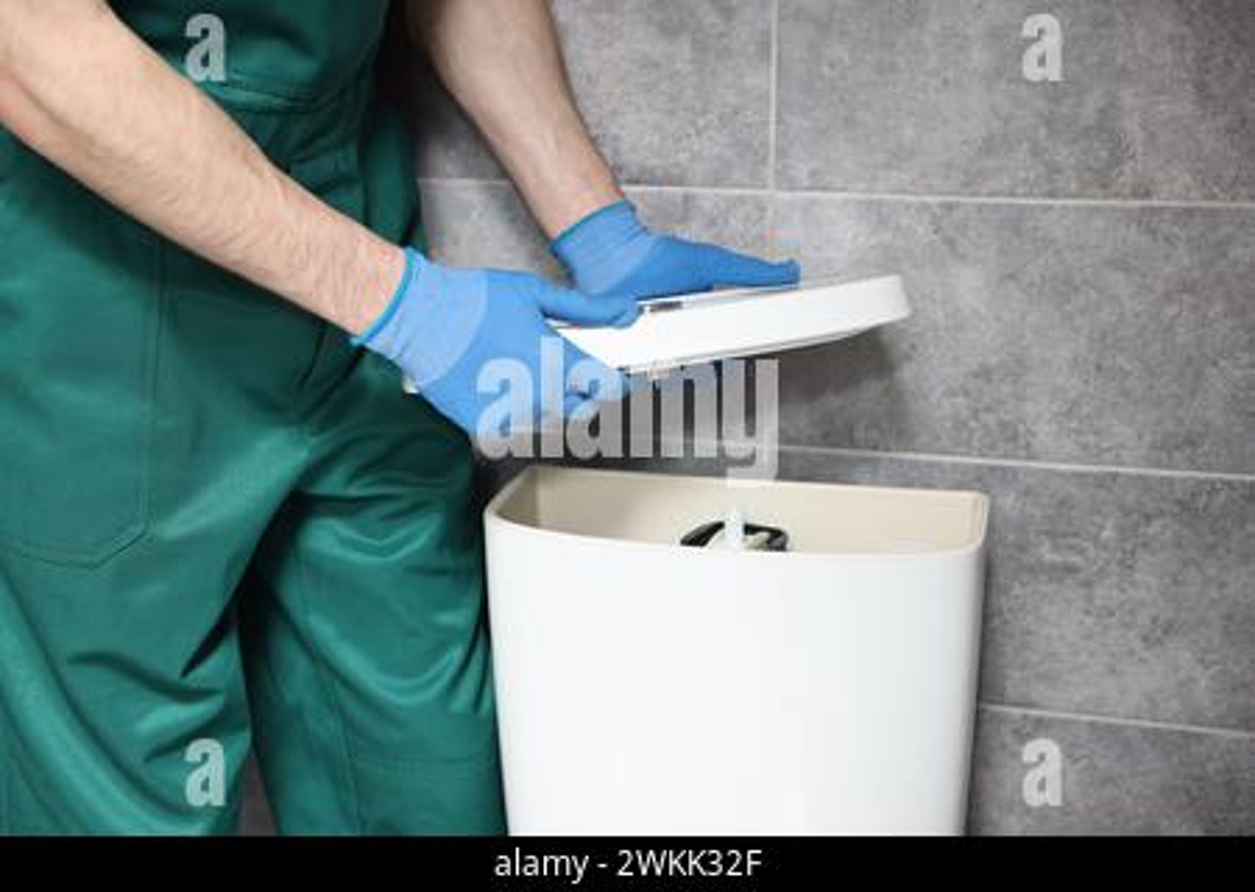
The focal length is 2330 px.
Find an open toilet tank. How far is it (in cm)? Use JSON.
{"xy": [732, 659], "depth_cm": 161.0}
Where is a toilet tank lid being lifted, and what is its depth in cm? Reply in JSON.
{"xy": [746, 321], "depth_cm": 154.4}
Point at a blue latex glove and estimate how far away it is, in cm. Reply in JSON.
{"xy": [489, 333], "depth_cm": 152.9}
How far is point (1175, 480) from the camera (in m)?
1.79
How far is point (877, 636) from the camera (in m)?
1.60
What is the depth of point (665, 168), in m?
1.81
